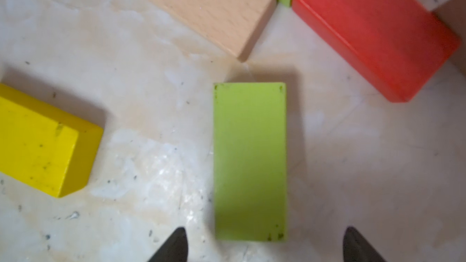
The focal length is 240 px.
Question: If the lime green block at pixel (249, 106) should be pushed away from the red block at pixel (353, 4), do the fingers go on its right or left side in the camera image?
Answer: Right.

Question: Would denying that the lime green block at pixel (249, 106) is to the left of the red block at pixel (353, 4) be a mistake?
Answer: Yes.

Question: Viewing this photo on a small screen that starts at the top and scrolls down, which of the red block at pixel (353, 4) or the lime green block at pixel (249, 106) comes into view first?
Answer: The red block.

